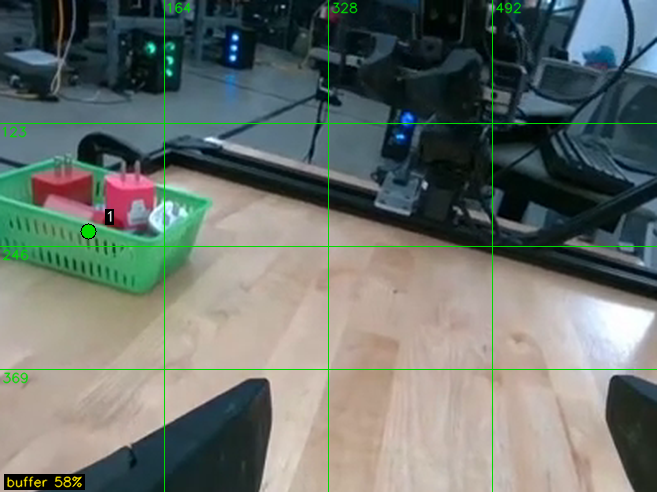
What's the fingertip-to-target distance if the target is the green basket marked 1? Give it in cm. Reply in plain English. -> It's 38.8 cm.
